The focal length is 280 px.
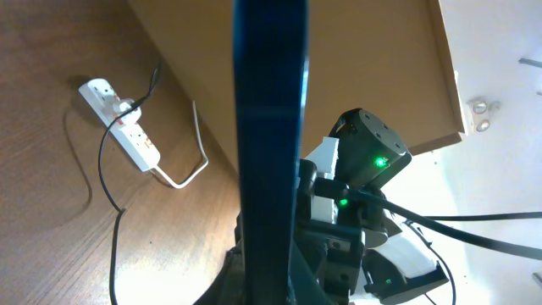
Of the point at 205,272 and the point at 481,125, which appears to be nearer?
the point at 205,272

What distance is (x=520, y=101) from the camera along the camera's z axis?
8.127ft

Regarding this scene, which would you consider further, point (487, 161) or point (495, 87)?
point (487, 161)

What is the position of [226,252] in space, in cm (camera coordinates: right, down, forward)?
(-12.8, 28.2, 78.3)

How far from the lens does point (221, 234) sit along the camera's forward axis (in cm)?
79.5

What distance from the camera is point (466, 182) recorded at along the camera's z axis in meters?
2.77

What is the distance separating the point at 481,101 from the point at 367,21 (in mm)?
2416

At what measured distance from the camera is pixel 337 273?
0.707 feet

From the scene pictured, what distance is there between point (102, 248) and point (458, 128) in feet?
3.33

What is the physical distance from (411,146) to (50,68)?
985 mm

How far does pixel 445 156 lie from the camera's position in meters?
2.71

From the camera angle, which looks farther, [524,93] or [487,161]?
[487,161]

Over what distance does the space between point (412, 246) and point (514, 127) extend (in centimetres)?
303.6

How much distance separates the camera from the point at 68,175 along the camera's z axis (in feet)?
1.43

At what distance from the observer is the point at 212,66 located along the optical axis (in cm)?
89.5

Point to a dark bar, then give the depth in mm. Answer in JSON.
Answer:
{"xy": [270, 101], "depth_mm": 44}

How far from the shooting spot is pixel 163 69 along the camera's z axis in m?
0.85

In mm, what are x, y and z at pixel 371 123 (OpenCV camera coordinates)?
(89, -27, 246)
